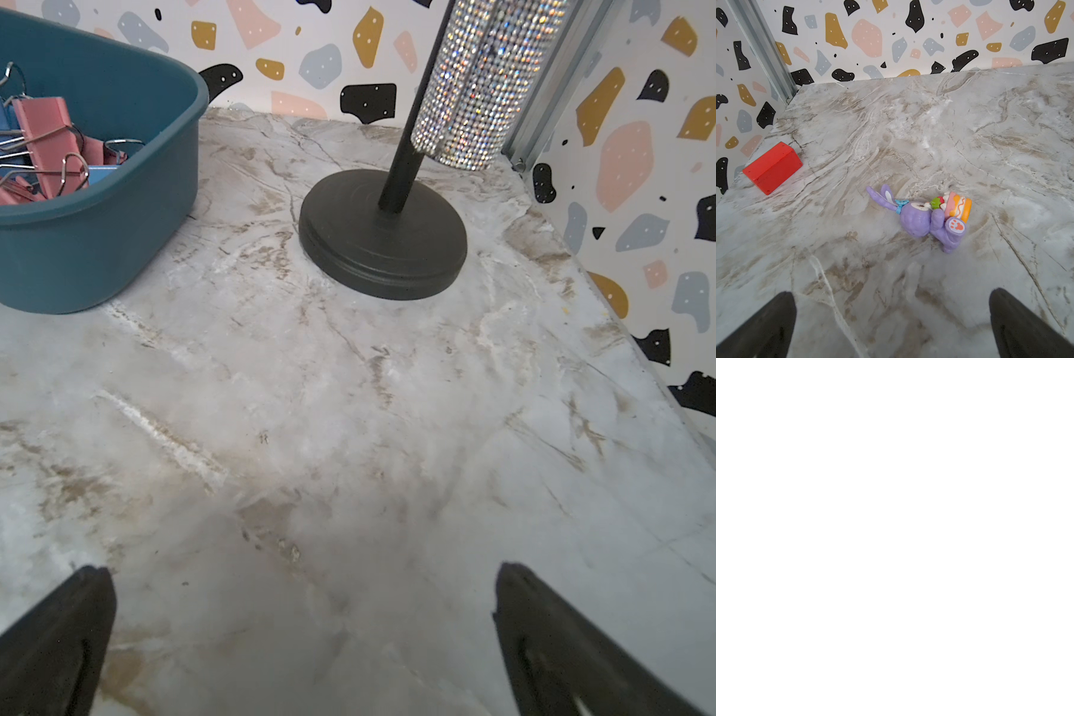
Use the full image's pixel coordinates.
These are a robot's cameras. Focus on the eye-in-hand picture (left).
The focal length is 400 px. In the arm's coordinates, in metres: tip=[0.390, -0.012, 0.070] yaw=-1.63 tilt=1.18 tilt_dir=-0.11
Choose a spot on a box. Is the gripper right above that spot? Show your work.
Box: at (19, 248)
Going straight down, the gripper lands at: (286, 627)
Error right in the picture ≈ -0.116 m
Error up in the picture ≈ 0.110 m
Picture right, in the arm's axes = (cos(yaw), sin(yaw)) = (cos(-1.63), sin(-1.63)) = (-0.059, -0.998)
Picture up, in the arm's axes = (-sin(yaw), cos(yaw)) = (0.998, -0.059)
Move = error right · picture right + error up · picture up = -0.116 · (-0.059, -0.998) + 0.110 · (0.998, -0.059) = (0.117, 0.109) m
New position = tip + move = (0.390, -0.012) + (0.117, 0.109) = (0.507, 0.097) m
Distance to move = √(0.117² + 0.109²) = 0.160 m
Lined up (within 0.02 m)? 0.160 ≥ 0.02, so no
